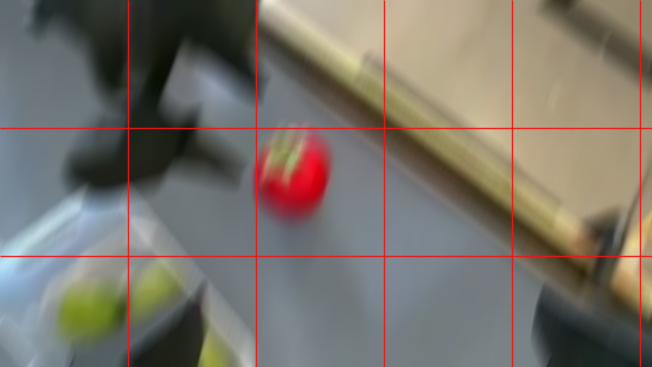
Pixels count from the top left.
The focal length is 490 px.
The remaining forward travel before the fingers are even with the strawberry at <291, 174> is 31.5 cm.
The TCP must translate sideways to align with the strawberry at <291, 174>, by 5.0 cm left.
